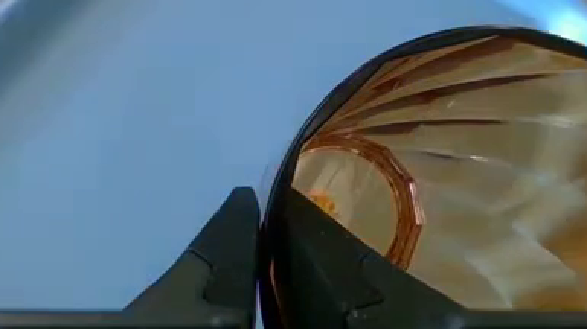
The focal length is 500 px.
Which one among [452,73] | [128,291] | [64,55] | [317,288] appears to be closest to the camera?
[317,288]

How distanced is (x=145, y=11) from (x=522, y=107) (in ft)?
0.837

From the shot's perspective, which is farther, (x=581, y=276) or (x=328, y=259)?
(x=581, y=276)

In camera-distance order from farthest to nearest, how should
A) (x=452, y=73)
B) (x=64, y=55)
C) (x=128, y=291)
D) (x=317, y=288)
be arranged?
(x=64, y=55)
(x=128, y=291)
(x=452, y=73)
(x=317, y=288)

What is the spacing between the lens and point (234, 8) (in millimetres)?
329

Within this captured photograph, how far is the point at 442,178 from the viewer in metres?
0.137

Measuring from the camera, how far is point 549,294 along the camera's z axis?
5.19 inches

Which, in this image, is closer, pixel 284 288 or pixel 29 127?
pixel 284 288

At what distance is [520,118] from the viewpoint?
133 millimetres

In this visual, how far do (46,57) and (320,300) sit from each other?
284 millimetres

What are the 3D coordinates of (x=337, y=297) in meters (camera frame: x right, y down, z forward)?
(0.005, 0.017, 0.065)

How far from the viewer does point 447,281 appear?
0.443 feet

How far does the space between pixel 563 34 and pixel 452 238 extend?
299mm

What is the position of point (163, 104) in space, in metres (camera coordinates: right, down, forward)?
(-0.081, -0.037, 0.299)

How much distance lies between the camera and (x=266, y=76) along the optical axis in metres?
0.319

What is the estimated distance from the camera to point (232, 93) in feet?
1.020

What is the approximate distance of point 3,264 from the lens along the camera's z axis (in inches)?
9.95

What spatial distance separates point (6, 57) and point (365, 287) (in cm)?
29.0

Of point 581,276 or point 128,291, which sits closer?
point 581,276

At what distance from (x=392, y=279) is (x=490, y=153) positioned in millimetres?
77

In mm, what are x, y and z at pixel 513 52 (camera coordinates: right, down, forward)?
(53, -27, 126)

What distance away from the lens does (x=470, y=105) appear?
13.3 centimetres

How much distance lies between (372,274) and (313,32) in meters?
0.285
